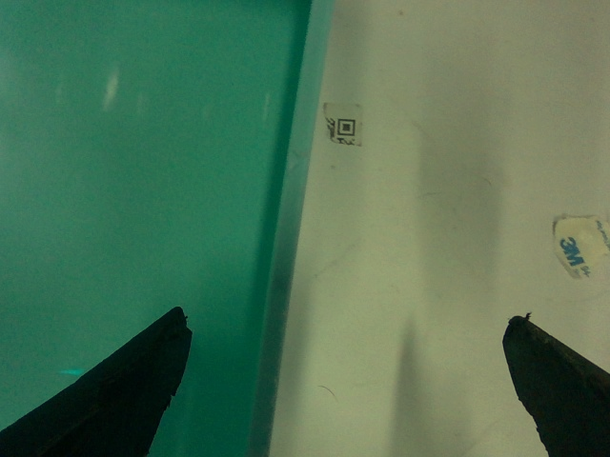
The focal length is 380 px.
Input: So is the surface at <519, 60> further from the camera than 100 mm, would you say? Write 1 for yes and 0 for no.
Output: 1
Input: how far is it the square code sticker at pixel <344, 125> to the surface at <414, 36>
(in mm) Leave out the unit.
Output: 54
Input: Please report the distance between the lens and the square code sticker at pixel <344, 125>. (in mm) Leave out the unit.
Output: 182
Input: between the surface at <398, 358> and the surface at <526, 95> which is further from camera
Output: surface at <526, 95>
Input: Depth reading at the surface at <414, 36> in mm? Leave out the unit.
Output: 181
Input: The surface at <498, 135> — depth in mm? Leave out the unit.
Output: 177
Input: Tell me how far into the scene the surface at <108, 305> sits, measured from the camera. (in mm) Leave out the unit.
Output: 162
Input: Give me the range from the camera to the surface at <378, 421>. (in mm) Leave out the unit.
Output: 152
